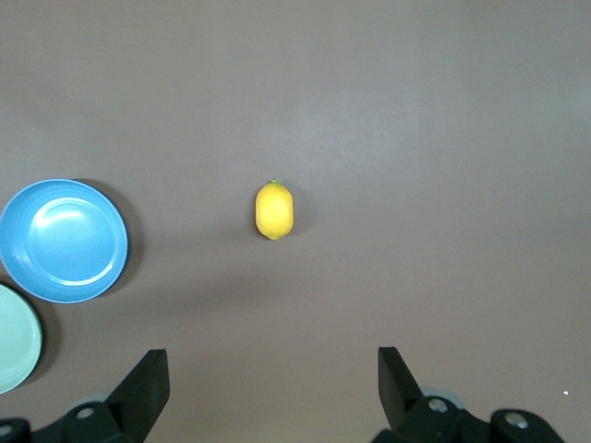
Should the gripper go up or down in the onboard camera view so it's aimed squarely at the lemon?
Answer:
up
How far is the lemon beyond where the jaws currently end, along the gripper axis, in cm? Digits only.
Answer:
37.6
